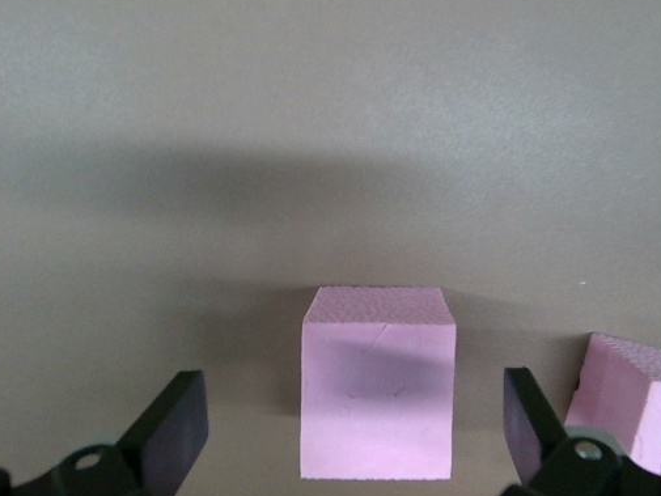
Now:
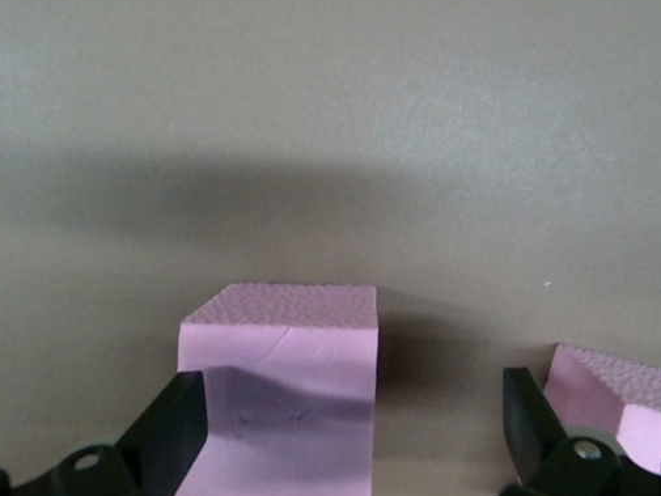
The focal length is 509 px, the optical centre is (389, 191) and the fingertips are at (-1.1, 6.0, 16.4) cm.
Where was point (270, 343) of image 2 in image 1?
[373, 336]
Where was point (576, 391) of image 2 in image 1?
[609, 372]
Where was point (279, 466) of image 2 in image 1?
[379, 435]
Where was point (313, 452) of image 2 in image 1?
[406, 424]
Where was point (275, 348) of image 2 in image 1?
[376, 341]
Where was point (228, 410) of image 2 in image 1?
[339, 388]
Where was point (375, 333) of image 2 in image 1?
[453, 327]
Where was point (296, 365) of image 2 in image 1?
[393, 354]
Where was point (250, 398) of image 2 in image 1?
[358, 379]
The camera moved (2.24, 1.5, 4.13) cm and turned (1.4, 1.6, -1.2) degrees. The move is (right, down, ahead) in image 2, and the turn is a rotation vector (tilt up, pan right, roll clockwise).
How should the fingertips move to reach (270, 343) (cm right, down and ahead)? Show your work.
Match in image 1: (373, 336)
Lens distortion: small
Without the rotation = (373, 336) rotated by (-1.4, -1.6, 1.2) degrees = (355, 349)
Shift in x = 355 - 270 = 85 px
Pixels from centre = 355 - 389 = -34 px
Depth = (focal length * move right - pixels from centre * move ahead) / shift = (509 * 2.24 - (-34) * 4.13) / 85 = (1140.16 - (-140.42)) / 85 = 1280.58 / 85 = 15.1 cm
Right of the camera = (x - centre x) * depth / focal length = (270 - 389) * 15.1 / 509 = -3.5 cm
Down from the camera = (y - centre y) * depth / focal length = (343 - 191) * 15.1 / 509 = 4.5 cm
Offset = (right, down, depth) - fingertips = (-3.5, 4.5, 15.1) - (-1.1, 6.0, 16.4) = (-2.4, -1.5, -1.3) cm
Between the fingers? maybe
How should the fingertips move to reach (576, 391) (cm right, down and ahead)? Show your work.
Match in image 1: (609, 372)
Lens distortion: small, but the shift is too small to rely on once the turn is undone
Estimated depth ≈ 18.5 cm
Right of the camera ≈ 6.9 cm
Down from the camera ≈ 7.4 cm
Offset = (right, down, depth) - fingertips = (6.9, 7.4, 18.5) - (-1.1, 6.0, 16.4) = (8.0, 1.4, 2.1) cm
Between the fingers? no
